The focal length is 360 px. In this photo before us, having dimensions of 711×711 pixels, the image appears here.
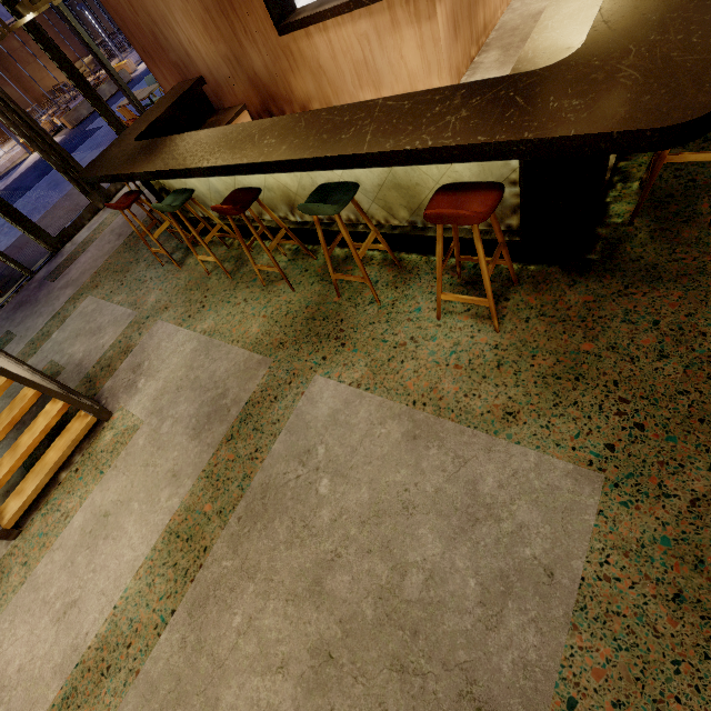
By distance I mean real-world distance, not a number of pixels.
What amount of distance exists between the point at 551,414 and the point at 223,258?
3.97m

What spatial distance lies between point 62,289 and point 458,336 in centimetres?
648

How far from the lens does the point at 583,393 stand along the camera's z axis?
6.86ft

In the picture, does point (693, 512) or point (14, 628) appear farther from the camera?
point (14, 628)

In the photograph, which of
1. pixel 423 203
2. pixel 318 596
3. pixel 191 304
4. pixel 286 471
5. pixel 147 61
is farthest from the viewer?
pixel 147 61

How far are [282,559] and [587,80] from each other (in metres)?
3.05

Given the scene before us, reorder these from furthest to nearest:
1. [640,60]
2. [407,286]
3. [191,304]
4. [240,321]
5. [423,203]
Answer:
1. [191,304]
2. [240,321]
3. [407,286]
4. [423,203]
5. [640,60]

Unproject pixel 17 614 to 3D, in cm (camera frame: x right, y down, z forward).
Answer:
(-262, 201, 275)

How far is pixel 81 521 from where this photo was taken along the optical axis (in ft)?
9.88

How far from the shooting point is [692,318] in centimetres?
209

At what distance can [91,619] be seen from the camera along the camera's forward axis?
250 centimetres

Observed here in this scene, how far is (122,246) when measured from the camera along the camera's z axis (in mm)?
5852

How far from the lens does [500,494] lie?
198 cm

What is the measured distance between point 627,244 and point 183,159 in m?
3.69

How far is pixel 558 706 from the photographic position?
1491mm

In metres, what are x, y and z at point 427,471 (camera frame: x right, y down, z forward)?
(0.44, 0.71, 2.19)

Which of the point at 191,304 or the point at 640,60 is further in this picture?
the point at 191,304

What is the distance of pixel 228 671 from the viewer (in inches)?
79.2

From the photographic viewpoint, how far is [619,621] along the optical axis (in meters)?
1.55

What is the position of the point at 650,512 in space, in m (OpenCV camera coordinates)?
(1.42, 0.75, 1.71)

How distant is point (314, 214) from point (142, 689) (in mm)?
3180

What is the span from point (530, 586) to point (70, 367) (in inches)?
207

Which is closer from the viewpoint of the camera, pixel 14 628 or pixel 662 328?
pixel 662 328
